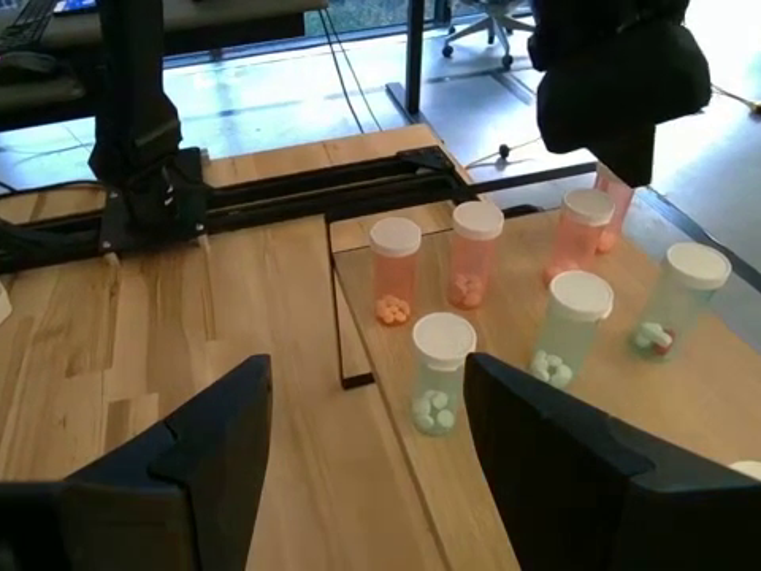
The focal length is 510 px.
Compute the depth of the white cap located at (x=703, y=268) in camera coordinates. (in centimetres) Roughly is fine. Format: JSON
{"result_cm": 24}
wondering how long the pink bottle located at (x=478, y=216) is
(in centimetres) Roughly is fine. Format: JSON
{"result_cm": 6}
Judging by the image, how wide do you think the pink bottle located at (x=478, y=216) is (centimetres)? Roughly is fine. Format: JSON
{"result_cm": 2}
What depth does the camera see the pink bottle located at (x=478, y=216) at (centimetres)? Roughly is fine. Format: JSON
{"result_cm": 27}
